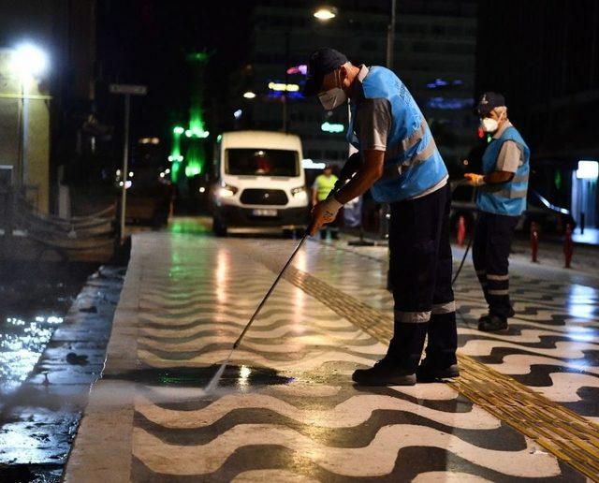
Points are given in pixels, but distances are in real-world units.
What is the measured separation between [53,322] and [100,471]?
280 inches

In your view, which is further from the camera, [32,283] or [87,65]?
[87,65]

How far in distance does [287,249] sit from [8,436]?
13.6m

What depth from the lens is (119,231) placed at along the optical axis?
65.8 feet

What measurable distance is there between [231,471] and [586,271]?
1276 centimetres

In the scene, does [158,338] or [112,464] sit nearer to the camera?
[112,464]

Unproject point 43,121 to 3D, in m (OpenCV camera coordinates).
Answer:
(-6.69, -3.14, 24.31)

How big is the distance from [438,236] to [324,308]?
379 cm

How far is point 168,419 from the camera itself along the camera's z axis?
418cm

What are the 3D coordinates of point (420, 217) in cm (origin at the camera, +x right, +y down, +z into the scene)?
(63, -12, 488)

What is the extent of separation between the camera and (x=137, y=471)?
3422 millimetres

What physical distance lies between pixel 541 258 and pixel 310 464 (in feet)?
53.7

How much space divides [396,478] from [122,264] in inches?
606

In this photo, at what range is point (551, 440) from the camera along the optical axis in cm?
397

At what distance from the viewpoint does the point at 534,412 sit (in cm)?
449

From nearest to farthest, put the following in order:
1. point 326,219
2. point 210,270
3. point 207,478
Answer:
point 207,478 → point 326,219 → point 210,270

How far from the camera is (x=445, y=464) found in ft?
11.8

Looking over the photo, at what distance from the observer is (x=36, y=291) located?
13.1 meters

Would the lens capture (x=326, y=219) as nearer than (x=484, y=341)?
Yes

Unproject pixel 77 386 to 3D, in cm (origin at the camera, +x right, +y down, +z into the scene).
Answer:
(-152, 99, 637)

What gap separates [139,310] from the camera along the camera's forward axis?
835cm

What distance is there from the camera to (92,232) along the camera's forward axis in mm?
19594

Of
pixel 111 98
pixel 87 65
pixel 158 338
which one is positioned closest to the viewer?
pixel 158 338
